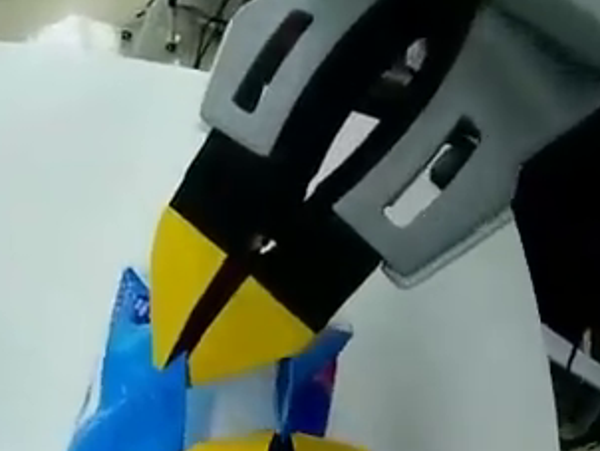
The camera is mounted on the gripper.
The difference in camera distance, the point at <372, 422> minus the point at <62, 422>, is 5.2 cm.
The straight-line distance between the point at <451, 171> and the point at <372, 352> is 22.5 cm.
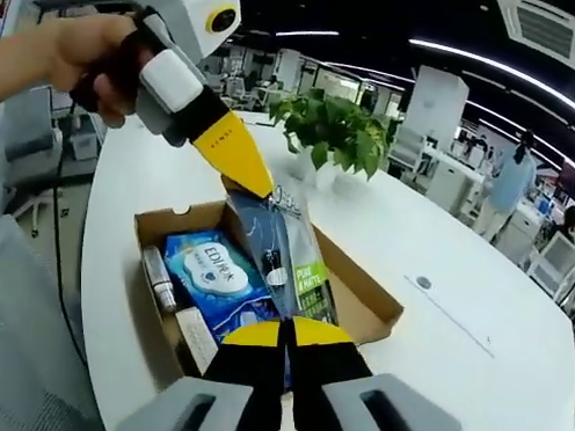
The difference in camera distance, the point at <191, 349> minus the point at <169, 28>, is 8.0 cm.
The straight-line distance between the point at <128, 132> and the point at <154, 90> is 103.9 cm.
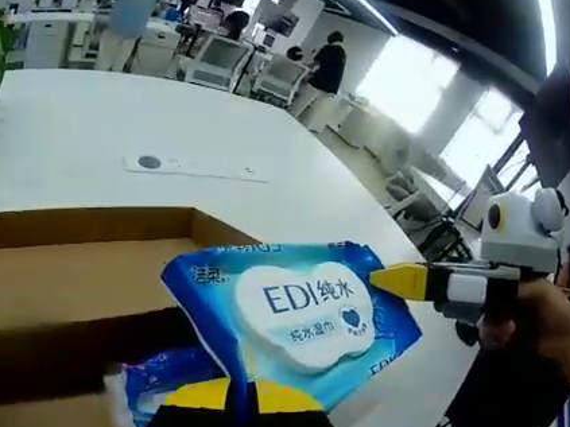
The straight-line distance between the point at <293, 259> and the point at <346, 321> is 5.2 cm.
